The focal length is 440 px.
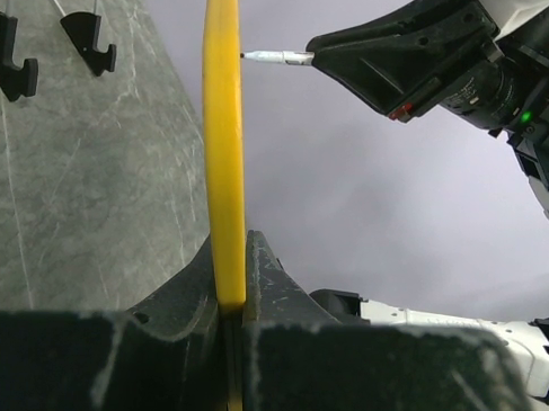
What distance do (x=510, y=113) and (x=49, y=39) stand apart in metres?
0.45

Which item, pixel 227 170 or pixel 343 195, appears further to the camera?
pixel 343 195

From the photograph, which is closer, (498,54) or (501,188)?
(498,54)

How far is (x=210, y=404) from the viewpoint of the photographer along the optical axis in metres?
0.07

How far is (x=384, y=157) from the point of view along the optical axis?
2.448 feet

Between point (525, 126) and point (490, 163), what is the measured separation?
358 millimetres

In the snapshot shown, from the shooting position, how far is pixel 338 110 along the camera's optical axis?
0.74 metres

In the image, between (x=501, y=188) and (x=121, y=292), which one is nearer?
(x=121, y=292)

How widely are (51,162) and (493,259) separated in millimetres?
689

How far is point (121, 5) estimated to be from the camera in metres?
0.64

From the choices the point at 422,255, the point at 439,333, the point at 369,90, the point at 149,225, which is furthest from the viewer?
the point at 422,255

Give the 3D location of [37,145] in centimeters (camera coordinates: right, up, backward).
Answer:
(-20.0, 5.0, -36.2)

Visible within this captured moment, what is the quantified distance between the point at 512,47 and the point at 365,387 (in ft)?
1.35

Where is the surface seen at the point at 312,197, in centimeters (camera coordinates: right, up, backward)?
(6.7, 1.5, -78.3)

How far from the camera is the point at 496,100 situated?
0.38 m

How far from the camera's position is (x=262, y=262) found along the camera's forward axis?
0.11m

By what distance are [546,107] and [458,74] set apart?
0.10 metres

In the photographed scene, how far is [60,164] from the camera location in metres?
0.38

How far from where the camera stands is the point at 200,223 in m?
0.59

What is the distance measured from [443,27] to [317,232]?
517 millimetres

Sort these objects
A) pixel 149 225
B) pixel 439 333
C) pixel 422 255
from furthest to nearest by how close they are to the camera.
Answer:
pixel 422 255
pixel 149 225
pixel 439 333

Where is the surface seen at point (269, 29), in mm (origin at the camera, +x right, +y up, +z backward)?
(-8, 298, -734)

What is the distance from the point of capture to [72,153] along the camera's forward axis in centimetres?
40.1
